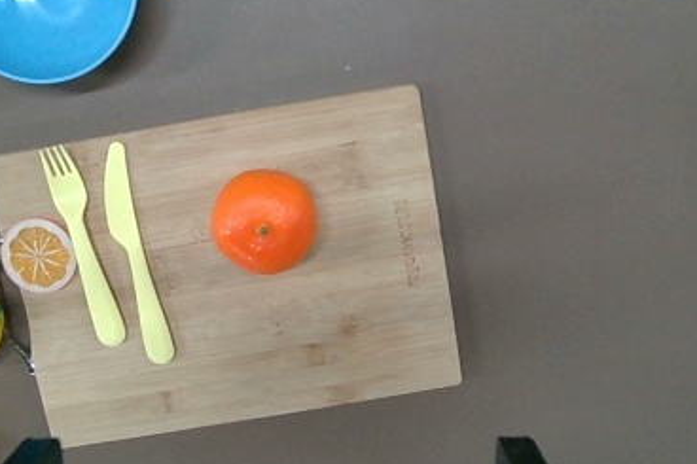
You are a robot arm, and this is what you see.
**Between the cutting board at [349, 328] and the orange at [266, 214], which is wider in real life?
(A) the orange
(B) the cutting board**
(B)

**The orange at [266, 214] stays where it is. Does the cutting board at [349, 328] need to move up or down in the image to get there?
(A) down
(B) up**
(B)

